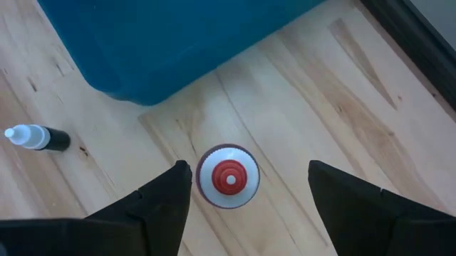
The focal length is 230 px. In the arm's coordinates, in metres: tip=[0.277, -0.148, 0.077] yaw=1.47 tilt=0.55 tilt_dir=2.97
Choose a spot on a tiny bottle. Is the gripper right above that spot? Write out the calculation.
Tiny bottle: at (35, 137)
Going straight down, the gripper lands at: (236, 171)
Offset right in the image ≈ -0.146 m
Offset up in the image ≈ 0.022 m
Image right, in the arm's axes = (cos(yaw), sin(yaw)) = (cos(1.47), sin(1.47)) = (0.101, 0.995)
Image up, in the arm's axes = (-sin(yaw), cos(yaw)) = (-0.995, 0.101)
Move = offset right × image right + offset up × image up = -0.146 × (0.101, 0.995) + 0.022 × (-0.995, 0.101) = (-0.037, -0.143) m
New position = tip + move = (0.277, -0.148) + (-0.037, -0.143) = (0.240, -0.291) m
Distance to move = √((-0.037)² + (-0.143)²) = 0.148 m
Lined up (within 0.02 m)? 0.148 ≥ 0.02, so no
